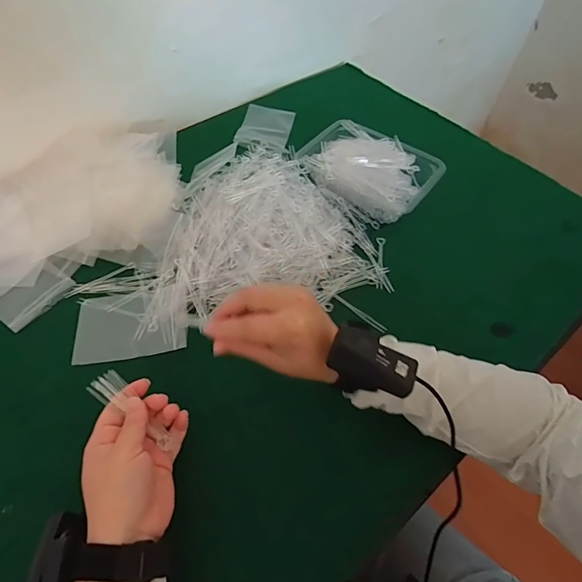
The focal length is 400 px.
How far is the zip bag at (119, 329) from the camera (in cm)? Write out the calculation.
Edges: (74, 343), (186, 330)
Real span: about 12.7 cm
Span in the image = sqrt((186 - 74)^2 + (343 - 330)^2) = 113 px
Depth = focal length * real span / span in the image = 400 * 12.7 / 113 = 45.0 cm
